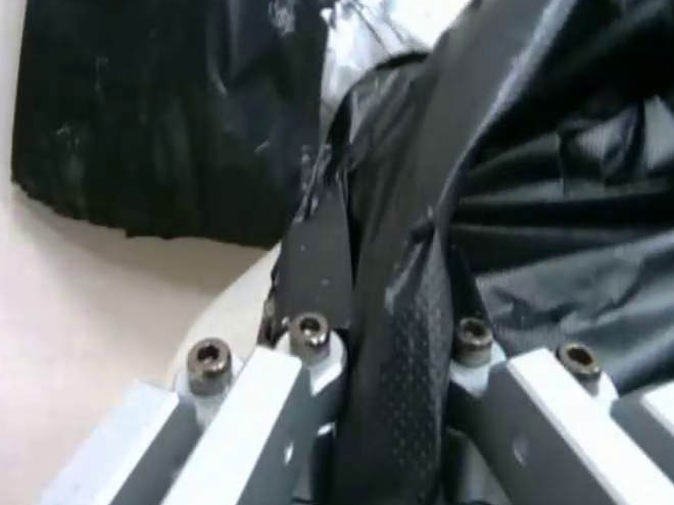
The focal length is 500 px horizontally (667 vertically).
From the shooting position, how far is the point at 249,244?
0.453 m

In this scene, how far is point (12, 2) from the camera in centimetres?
35.5

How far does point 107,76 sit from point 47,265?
0.140m

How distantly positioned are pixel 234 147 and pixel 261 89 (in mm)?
44

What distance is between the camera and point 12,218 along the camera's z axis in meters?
0.393

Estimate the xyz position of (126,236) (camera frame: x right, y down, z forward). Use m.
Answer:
(-0.192, -0.011, 0.449)

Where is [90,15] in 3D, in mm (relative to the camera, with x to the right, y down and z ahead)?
(-180, -130, 353)

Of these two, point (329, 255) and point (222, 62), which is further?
point (222, 62)

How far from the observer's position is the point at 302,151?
0.455 meters

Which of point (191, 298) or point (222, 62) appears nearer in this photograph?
point (222, 62)

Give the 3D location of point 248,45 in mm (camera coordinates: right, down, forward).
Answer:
(-72, -128, 403)

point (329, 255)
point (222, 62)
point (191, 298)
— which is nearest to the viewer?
point (329, 255)

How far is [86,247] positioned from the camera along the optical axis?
0.432 metres

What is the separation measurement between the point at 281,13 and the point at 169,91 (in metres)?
0.104

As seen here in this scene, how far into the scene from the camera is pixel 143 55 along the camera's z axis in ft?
1.220

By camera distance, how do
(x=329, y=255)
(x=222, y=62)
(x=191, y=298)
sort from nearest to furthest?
(x=329, y=255) → (x=222, y=62) → (x=191, y=298)

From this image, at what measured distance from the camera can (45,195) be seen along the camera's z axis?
1.250 feet

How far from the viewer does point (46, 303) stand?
16.73 inches

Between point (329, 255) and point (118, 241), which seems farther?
point (118, 241)

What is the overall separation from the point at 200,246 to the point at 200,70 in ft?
0.484

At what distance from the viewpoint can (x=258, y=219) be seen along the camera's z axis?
0.450 metres

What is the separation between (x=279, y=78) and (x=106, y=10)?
0.457 ft

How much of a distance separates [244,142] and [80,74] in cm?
13.2
